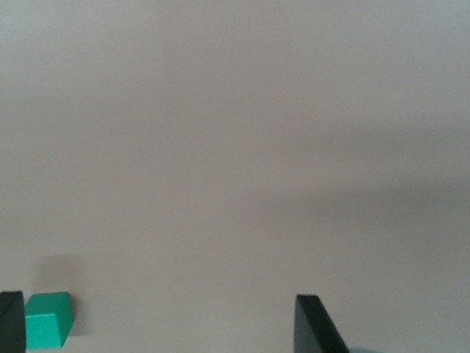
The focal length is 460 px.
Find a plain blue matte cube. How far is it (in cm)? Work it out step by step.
Pixel: (48, 309)
Opposite edges: (49, 294), (49, 347)
Size in pixels = 347 − 294 = 53 px
Actual size ≈ 6.4 cm
Depth = focal length × actual size / size in pixels = 460 × 6.4 / 53 = 55.5 cm
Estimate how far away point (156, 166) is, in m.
0.56
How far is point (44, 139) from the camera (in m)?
0.56
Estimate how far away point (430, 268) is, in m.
0.58
